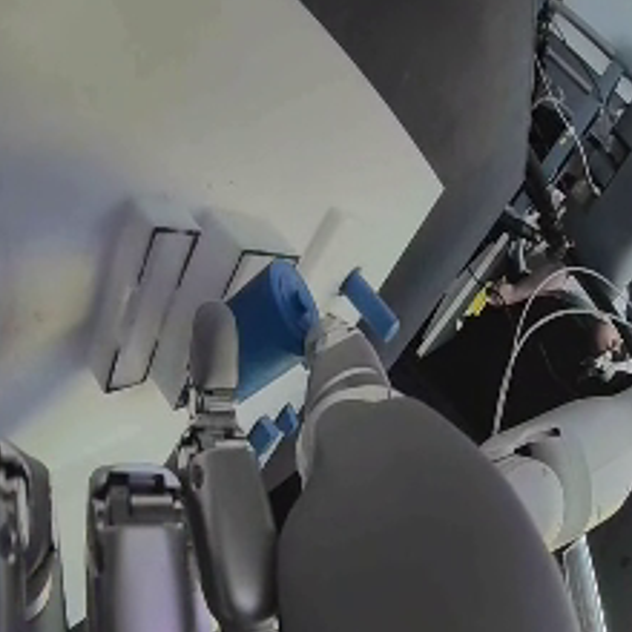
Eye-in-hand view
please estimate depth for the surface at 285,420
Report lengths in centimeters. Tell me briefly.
Approximately 32.4 cm.
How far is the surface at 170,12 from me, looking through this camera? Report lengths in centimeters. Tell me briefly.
About 8.3 cm from the camera.
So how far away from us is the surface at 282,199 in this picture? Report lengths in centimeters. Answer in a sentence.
It's roughly 16.6 cm from the lens.
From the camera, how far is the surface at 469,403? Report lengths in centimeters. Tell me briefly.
253.8 cm, roughly.
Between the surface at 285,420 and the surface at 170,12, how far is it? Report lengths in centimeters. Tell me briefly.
Somewhere around 27.5 cm.
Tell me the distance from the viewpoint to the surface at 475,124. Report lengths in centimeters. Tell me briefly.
Somewhere near 30.6 cm.
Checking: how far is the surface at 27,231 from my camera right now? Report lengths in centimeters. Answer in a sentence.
Its depth is about 8.2 cm.
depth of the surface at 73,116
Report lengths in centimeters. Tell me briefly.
About 7.8 cm.
